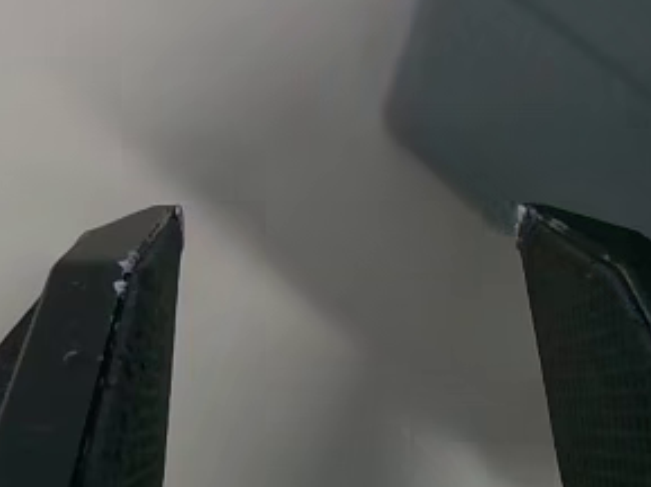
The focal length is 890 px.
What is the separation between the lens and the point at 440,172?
0.13 m

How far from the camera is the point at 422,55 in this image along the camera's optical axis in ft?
0.38

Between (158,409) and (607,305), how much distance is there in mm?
40

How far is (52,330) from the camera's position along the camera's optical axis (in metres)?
0.07

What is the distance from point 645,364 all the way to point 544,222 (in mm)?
26

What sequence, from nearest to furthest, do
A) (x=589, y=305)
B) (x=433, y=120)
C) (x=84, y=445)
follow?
(x=84, y=445)
(x=589, y=305)
(x=433, y=120)

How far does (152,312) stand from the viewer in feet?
0.25

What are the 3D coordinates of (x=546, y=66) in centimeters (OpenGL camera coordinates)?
(2.5, 2.0, -10.2)

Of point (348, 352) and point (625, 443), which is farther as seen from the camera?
point (348, 352)

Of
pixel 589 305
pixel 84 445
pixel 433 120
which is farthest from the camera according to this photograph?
pixel 433 120

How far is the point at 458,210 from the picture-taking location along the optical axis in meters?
0.14

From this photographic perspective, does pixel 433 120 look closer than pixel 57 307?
No

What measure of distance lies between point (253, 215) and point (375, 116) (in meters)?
0.03

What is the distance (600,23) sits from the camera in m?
0.09

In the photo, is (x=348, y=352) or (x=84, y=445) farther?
(x=348, y=352)

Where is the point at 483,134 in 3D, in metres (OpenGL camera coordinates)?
(0.020, 0.014, -0.116)

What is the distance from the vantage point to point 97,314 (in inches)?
2.72

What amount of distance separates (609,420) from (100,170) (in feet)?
0.28

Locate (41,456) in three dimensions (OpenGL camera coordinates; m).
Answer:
(-0.019, -0.014, -0.059)

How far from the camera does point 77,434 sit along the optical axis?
0.198 feet

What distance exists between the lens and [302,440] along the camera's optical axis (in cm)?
11.6
